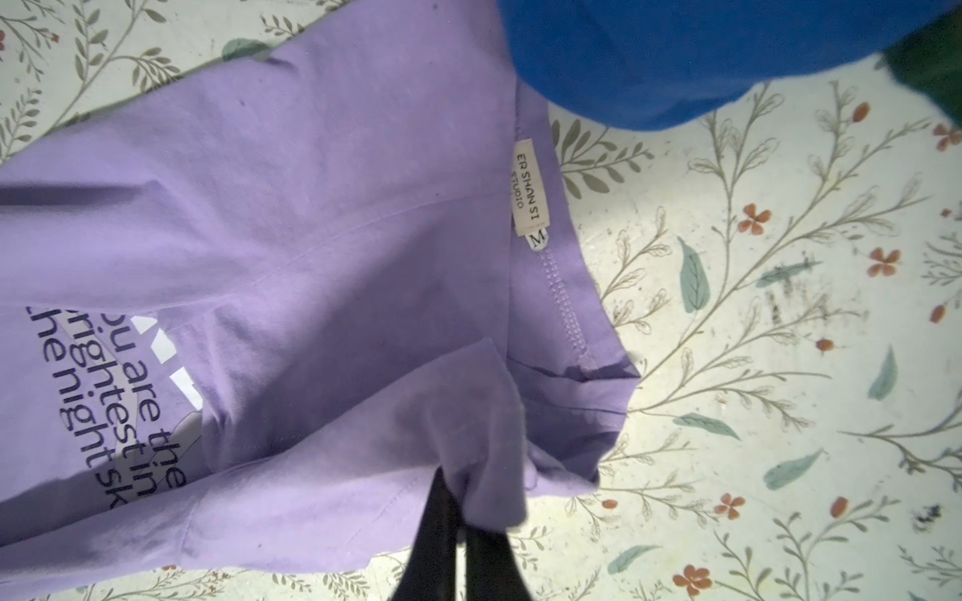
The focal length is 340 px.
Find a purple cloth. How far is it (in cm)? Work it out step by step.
Location: (282, 207)
Edges: (206, 70), (341, 569)
Span in the image = √((341 − 206)² + (569 − 70)²) = 517 px
Physical span ≈ 25.3 cm
Distance from the camera = focal length × physical span ÷ span in the image = 340 × 25.3 ÷ 517 = 16.6 cm
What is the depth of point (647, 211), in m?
0.160
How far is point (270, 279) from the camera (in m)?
0.165
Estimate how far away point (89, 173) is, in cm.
16.0
